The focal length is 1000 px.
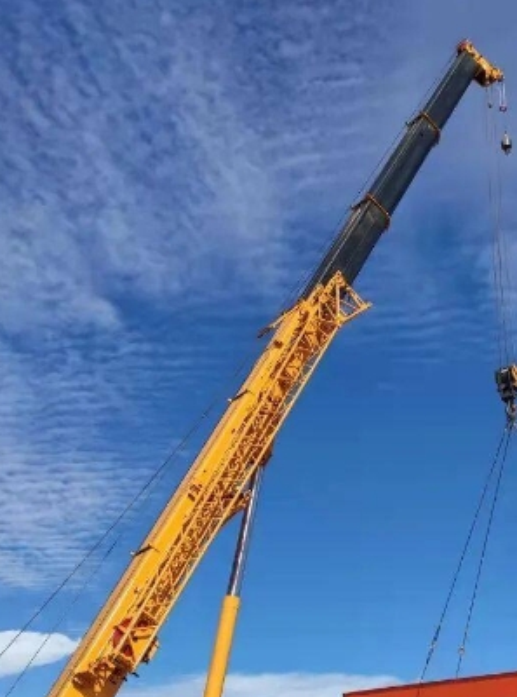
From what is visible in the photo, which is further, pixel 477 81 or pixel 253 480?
pixel 477 81

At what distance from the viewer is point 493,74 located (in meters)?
24.1

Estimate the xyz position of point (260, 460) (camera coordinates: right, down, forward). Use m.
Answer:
(0.03, 2.05, 18.22)

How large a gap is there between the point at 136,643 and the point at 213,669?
4.42 ft

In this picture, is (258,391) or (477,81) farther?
(477,81)

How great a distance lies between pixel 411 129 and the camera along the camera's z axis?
22.2 m

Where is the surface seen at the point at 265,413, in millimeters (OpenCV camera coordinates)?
(131, 1204, 18435)

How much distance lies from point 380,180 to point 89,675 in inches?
460

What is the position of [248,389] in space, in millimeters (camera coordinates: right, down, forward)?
(-190, 754, 18436)

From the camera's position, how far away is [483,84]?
24.4 meters

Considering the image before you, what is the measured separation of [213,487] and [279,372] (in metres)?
2.67

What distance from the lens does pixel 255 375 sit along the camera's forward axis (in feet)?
61.2

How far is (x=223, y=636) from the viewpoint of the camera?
16.5 metres

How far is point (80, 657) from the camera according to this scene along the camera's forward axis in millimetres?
15596

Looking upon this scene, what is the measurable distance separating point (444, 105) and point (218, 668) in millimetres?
13512

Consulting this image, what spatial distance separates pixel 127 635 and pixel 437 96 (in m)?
13.8

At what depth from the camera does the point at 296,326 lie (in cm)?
1923

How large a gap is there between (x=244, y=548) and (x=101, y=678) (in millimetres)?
3283

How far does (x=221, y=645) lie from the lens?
1646 centimetres

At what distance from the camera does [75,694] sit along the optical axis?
1534 centimetres
